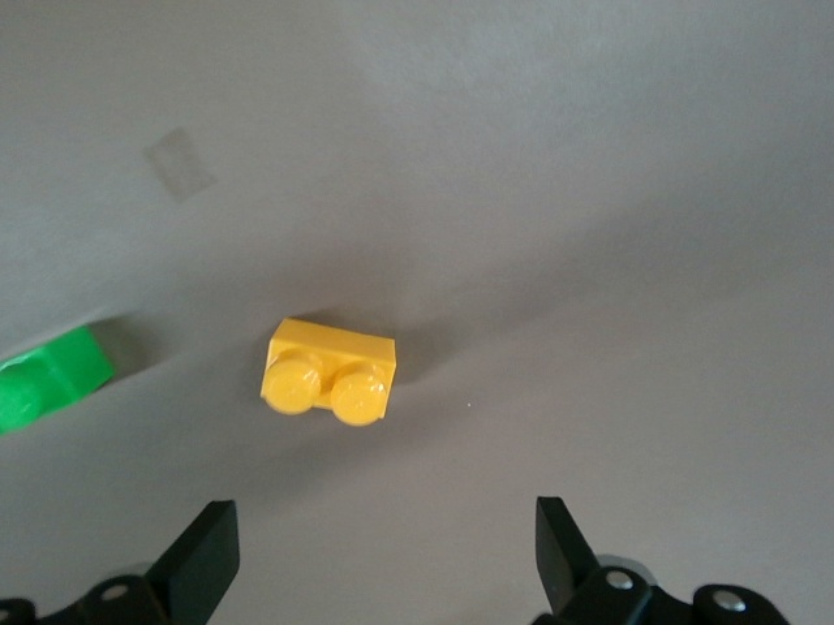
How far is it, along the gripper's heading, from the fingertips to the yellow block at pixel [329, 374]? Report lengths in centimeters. 9.1 cm
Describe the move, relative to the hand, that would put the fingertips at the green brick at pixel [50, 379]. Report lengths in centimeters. 16.1 cm to the left, 2.8 cm up, 6.9 cm forward
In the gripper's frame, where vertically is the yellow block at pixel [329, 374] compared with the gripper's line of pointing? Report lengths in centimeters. 2.6 cm up
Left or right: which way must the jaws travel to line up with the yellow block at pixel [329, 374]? Left
